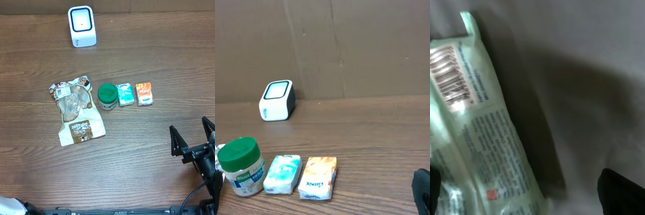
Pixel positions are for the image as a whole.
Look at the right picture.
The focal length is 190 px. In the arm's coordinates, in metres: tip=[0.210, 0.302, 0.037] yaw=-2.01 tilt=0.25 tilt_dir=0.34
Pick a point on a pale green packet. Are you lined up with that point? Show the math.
Pale green packet: pixel (463, 119)
Spot straight below the gripper: (516, 176)
Error right in the picture ≈ -0.022 m
Error up in the picture ≈ 0.031 m
Picture right, in the arm's axes = (cos(yaw), sin(yaw)) = (cos(-2.01), sin(-2.01)) = (-0.425, -0.905)
Picture up, in the arm's axes = (-sin(yaw), cos(yaw)) = (0.905, -0.425)
Move = error right × picture right + error up × picture up = -0.022 × (-0.425, -0.905) + 0.031 × (0.905, -0.425) = (0.037, 0.007) m
Target = tip + move = (0.210, 0.302) + (0.037, 0.007) = (0.247, 0.309) m
Distance to move = √(0.037² + 0.007²) = 0.038 m
Lined up (within 0.02 m)? 0.038 ≥ 0.02, so no
